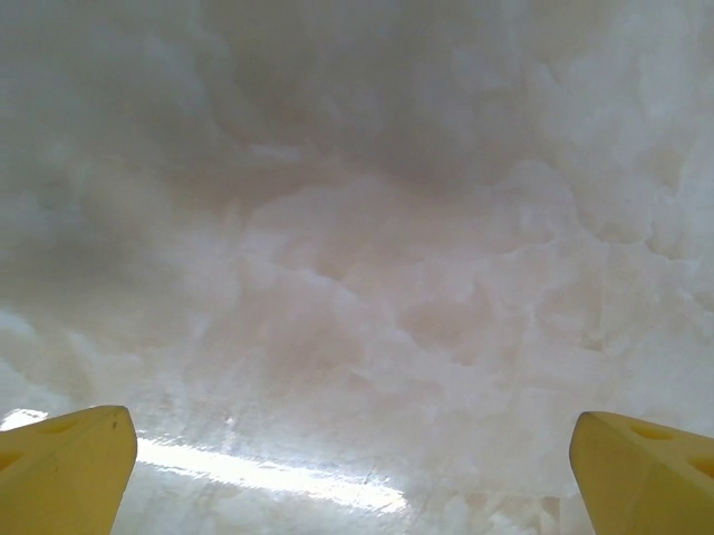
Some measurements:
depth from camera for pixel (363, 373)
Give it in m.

About 0.147 meters from the camera.

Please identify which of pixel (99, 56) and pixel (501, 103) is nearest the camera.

Pixel (99, 56) is closer.

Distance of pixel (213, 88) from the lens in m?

About 0.120 meters from the camera.

